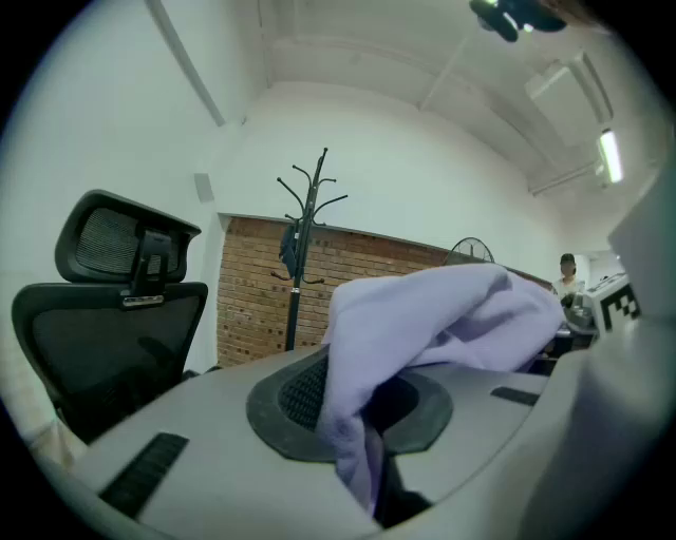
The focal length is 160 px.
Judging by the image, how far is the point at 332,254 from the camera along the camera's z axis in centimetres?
123.1

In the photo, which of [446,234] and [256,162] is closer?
[256,162]

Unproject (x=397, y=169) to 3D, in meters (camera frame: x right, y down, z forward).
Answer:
(0.472, -0.813, 1.139)

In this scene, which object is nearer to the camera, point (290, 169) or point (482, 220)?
point (290, 169)

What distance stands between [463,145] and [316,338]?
2447 millimetres

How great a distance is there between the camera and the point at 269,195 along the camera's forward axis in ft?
3.453

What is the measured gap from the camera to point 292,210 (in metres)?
1.067

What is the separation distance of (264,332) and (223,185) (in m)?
1.230

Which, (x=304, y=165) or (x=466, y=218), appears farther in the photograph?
(x=466, y=218)

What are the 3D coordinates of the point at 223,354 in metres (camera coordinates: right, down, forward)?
(-1.018, 0.760, 1.113)

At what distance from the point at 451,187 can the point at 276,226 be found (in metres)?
1.570

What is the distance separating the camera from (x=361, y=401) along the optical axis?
0.228 feet

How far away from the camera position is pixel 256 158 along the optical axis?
104.2 cm

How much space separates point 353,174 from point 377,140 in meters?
0.442

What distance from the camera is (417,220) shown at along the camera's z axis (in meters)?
1.147

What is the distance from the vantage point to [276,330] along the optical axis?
1.165 metres

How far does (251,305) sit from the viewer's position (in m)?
1.155

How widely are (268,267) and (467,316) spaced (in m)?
1.267

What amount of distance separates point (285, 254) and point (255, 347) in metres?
0.921

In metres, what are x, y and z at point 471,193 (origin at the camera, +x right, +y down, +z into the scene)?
(1.279, -0.730, 1.203)

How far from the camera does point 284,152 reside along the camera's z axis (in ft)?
3.500
